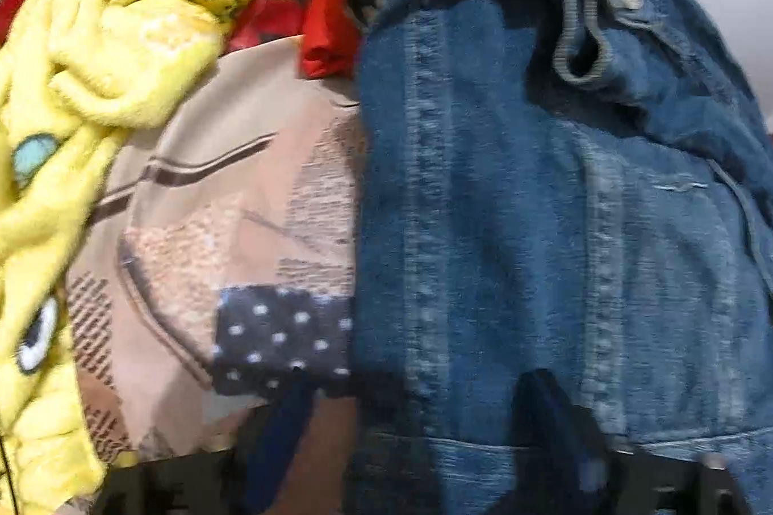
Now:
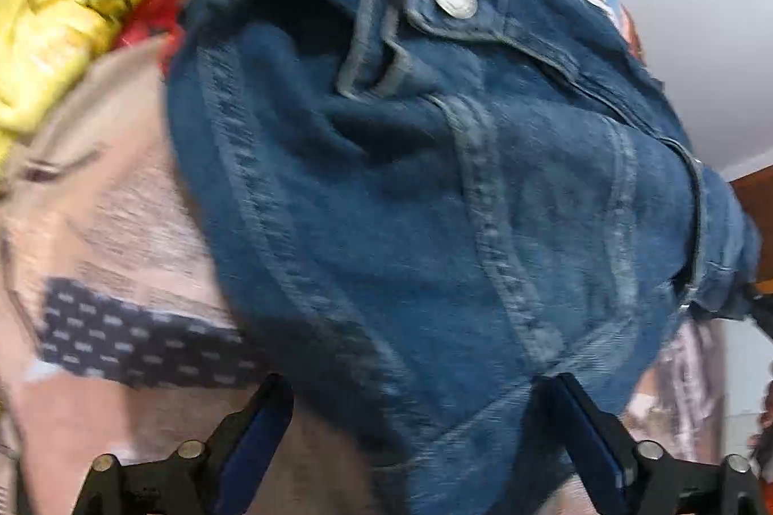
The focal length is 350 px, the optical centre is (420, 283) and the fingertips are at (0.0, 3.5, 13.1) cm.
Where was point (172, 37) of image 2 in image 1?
[304, 35]
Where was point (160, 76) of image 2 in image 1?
[297, 75]
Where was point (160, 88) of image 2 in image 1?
[308, 84]
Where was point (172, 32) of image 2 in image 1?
[300, 32]
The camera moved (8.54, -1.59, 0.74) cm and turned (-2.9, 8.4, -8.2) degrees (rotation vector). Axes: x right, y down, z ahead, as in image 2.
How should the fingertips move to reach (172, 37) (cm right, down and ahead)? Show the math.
Same point in image 1: (304, 35)
Lens distortion: too large to triangulate
Estimated depth ≈ 13.7 cm
Right of the camera ≈ -15.9 cm
Down from the camera ≈ -15.8 cm
Offset = (right, down, depth) − fingertips = (-15.9, -15.8, 13.7) − (0.0, 3.5, 13.1) = (-15.9, -19.3, 0.6) cm
Between the fingers? no
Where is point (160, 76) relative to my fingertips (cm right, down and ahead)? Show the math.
Same point in image 1: (297, 75)
Lens distortion: too large to triangulate
Estimated depth ≈ 14.0 cm
Right of the camera ≈ -15.9 cm
Down from the camera ≈ -12.7 cm
Offset = (right, down, depth) − fingertips = (-15.9, -12.7, 14.0) − (0.0, 3.5, 13.1) = (-15.9, -16.2, 0.9) cm
Between the fingers? no
